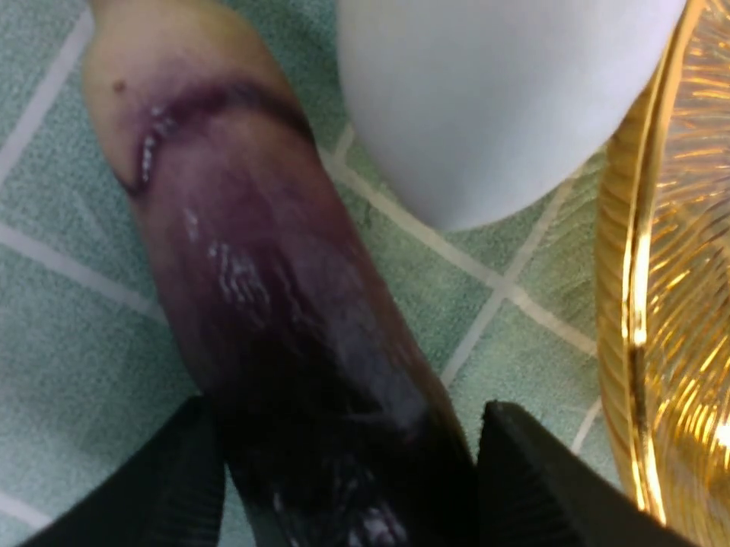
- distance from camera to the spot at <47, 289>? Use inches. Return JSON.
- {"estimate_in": 4.2}
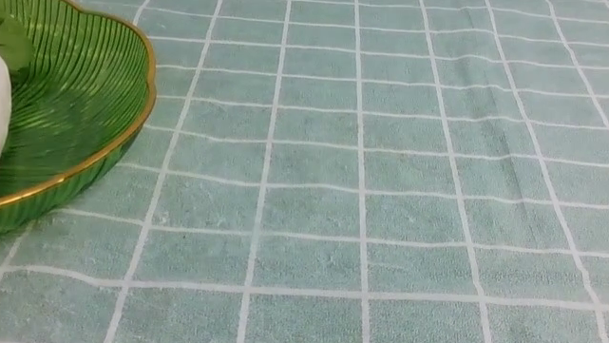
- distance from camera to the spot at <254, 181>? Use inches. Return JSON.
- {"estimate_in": 16.6}
